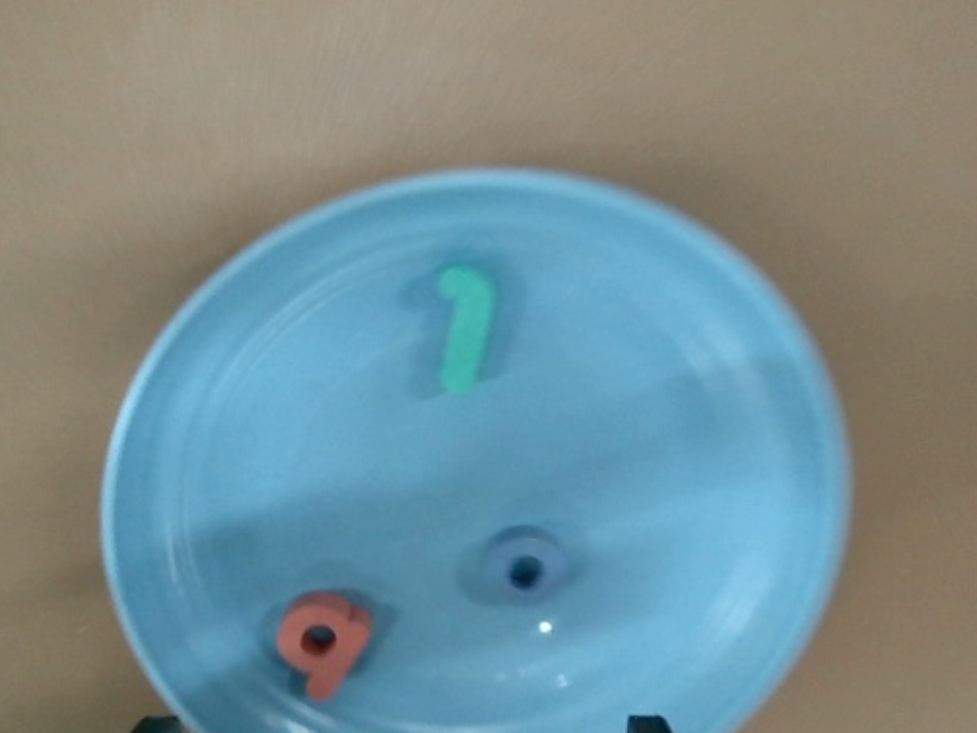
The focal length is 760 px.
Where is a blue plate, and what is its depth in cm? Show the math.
Position in the image: (640, 438)
Edges: (103, 501), (847, 501)
Size in pixels = 847 − 103 = 744 px
Physical size ≈ 19.6 cm
Distance from the camera = focal length × physical size / size in pixels = 760 × 19.6 / 744 = 20.0 cm
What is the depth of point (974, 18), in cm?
18.8
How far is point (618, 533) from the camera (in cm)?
22.4
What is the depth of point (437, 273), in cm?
19.0
